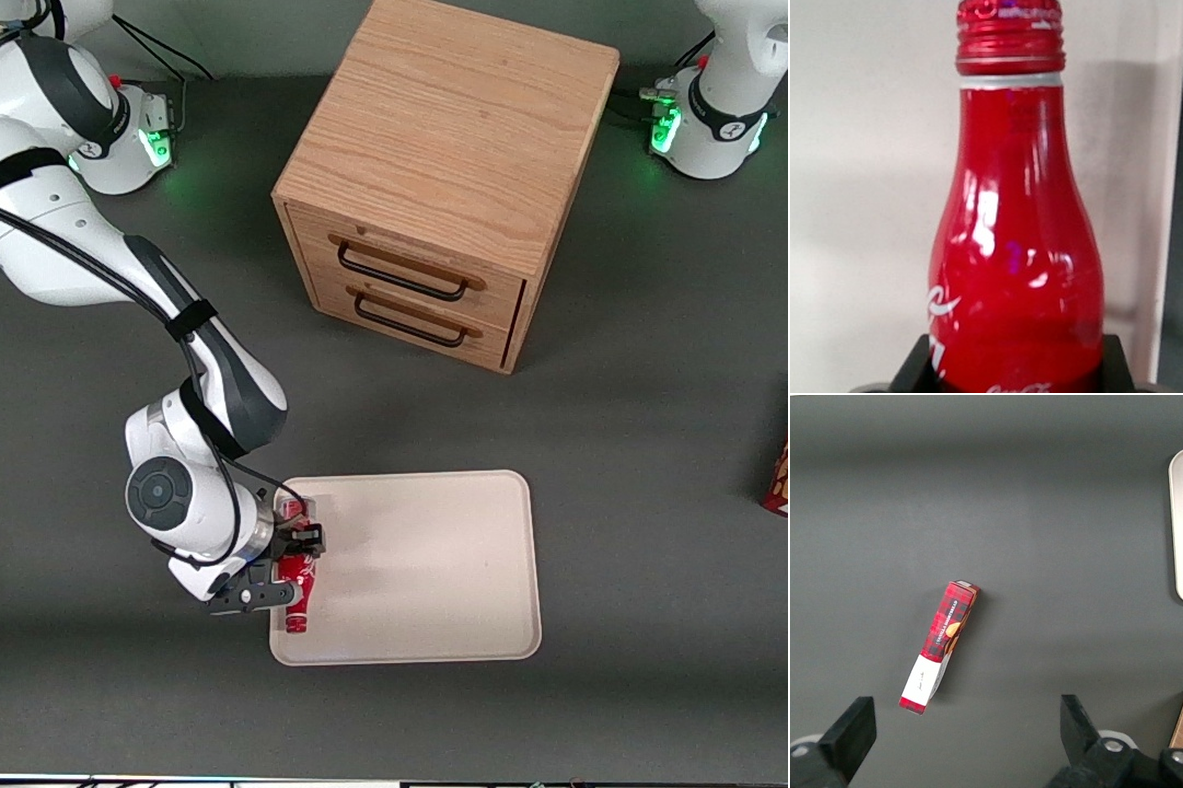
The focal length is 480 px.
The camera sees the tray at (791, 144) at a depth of 23.4 cm.
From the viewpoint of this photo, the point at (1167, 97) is 17.5 cm away.
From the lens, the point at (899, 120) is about 21.6 cm away.
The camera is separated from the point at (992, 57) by 11.4 cm.
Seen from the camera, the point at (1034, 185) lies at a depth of 11.8 cm.
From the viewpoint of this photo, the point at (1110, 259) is 18.6 cm away.
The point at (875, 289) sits 22.1 cm from the camera.
